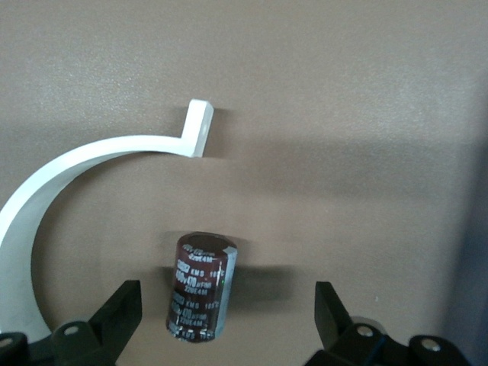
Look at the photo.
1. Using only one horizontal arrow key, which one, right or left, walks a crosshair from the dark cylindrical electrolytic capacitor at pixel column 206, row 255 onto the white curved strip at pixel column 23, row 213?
left
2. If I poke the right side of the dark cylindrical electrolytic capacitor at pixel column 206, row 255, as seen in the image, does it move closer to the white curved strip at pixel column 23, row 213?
yes
